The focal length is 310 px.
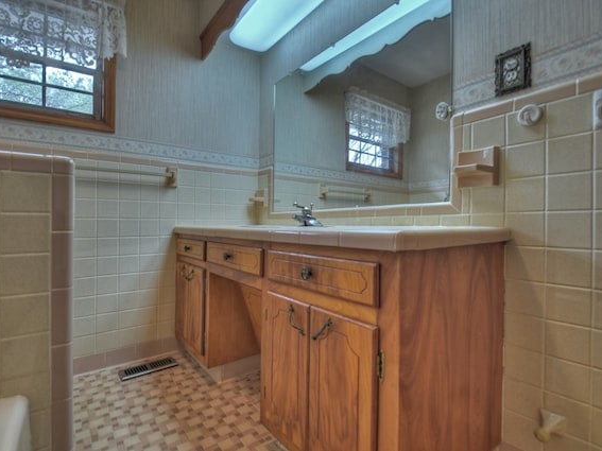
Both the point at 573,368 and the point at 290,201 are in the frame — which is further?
the point at 290,201

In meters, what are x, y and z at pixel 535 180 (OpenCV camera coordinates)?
(0.74, -0.14, 0.98)

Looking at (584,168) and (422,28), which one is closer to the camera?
(584,168)

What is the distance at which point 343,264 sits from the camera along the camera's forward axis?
839 millimetres

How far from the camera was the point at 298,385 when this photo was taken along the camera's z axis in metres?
1.00

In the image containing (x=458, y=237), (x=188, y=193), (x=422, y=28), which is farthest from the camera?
(x=188, y=193)

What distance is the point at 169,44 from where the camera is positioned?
6.50ft

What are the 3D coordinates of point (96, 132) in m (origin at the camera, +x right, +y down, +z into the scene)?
(-1.19, -0.54, 1.74)

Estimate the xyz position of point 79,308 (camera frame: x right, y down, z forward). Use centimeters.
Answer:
(-127, 47, 171)

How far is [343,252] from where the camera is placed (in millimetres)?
848

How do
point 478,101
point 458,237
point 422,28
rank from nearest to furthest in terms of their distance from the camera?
point 458,237 → point 478,101 → point 422,28

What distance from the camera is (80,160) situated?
169 cm

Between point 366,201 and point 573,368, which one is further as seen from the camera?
point 366,201

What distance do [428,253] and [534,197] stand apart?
0.48 metres

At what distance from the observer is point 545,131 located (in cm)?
96

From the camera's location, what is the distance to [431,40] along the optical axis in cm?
131

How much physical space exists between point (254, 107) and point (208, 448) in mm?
2129

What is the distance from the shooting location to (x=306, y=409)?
97 cm

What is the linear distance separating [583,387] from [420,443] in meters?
0.53

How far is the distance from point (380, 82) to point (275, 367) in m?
1.41

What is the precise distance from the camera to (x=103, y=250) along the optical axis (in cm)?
177

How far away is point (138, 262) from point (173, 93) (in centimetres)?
112

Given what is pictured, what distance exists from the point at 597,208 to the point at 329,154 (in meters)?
1.26
